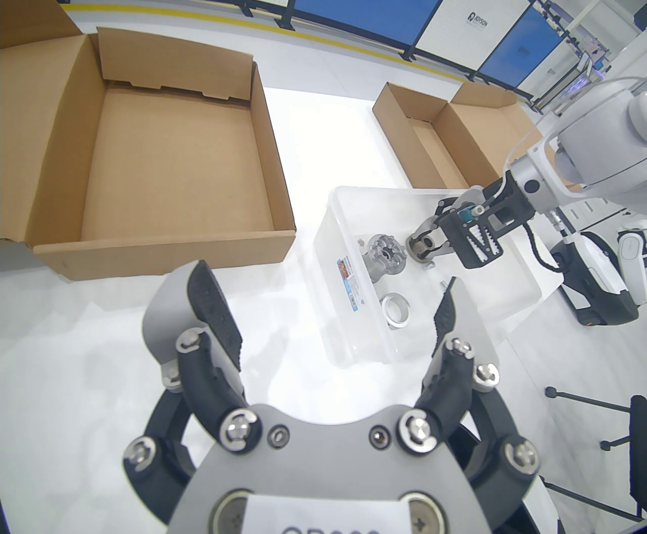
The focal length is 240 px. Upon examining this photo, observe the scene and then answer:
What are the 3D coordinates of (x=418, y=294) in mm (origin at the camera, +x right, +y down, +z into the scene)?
(164, 40, 384)

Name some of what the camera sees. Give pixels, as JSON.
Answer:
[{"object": "clear bin", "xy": [333, 238]}]

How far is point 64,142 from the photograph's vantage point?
0.222 metres

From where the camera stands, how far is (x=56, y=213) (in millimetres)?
206

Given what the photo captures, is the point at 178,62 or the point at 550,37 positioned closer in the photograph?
the point at 178,62

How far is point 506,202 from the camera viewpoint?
10.83 inches

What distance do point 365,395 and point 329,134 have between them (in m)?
0.440

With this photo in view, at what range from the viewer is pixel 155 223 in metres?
0.276

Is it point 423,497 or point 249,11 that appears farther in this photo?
point 249,11

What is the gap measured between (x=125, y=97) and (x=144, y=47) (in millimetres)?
72

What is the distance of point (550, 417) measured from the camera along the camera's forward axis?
105.6 centimetres

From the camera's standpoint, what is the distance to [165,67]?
319 millimetres

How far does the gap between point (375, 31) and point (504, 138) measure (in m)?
1.943

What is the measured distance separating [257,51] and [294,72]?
23.6 cm

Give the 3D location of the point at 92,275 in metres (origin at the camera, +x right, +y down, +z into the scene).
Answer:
(-0.220, 0.007, 0.227)

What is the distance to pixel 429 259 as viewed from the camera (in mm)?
400

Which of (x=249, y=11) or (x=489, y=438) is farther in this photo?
(x=249, y=11)

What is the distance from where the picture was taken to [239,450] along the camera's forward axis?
5.7cm
